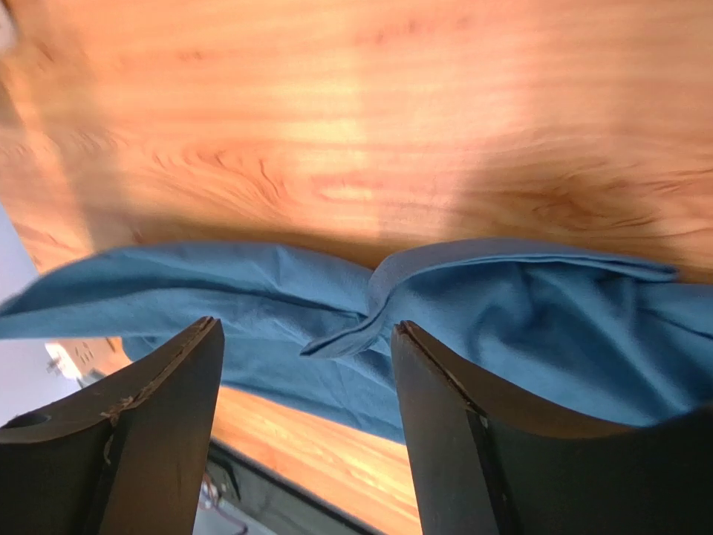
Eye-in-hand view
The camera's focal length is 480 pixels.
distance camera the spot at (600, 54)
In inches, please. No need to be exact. The camera is 7 in from the spot at (600, 54).
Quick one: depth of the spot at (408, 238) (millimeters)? The depth is 276 mm.
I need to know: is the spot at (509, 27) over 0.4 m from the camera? no
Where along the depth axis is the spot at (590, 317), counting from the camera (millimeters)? Looks like 221 mm.
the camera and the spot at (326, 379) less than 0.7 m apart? yes
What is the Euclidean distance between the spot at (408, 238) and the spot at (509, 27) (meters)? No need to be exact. Somewhere around 0.12 m.
